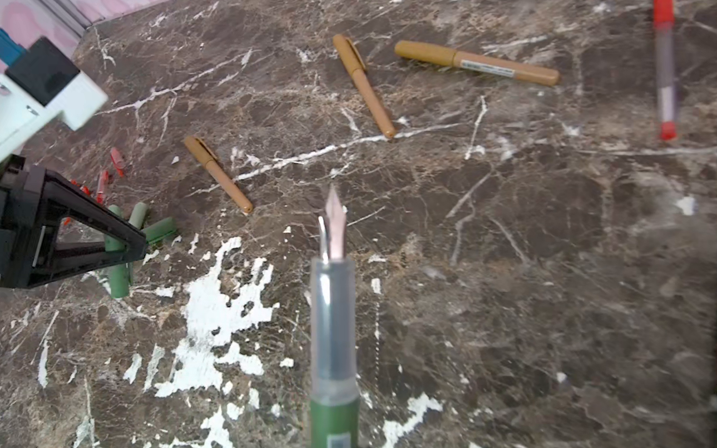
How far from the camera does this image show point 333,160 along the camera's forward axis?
1.096ft

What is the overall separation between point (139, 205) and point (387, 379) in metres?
0.32

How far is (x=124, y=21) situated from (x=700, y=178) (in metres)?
0.77

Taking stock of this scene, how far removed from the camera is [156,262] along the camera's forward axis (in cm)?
36.1

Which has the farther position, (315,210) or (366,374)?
(315,210)

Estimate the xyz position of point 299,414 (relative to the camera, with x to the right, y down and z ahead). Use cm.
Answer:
(-4.2, 12.5, 25.7)

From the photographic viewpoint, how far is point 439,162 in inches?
11.72

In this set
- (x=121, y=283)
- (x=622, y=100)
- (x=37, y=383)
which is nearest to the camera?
(x=622, y=100)

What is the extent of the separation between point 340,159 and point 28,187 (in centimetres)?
22.4

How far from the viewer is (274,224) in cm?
32.9

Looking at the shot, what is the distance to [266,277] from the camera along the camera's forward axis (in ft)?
1.02

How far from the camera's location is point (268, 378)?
27.4cm

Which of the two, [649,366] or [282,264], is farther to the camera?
[282,264]

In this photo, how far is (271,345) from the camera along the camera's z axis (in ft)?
0.93

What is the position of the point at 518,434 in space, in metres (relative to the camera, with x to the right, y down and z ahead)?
(0.088, 0.110, 0.214)

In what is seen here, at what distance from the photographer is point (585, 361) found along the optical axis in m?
0.22

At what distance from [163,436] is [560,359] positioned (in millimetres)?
291

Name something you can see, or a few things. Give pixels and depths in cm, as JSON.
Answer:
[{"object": "uncapped green pen", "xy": [334, 416], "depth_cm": 8.2}]
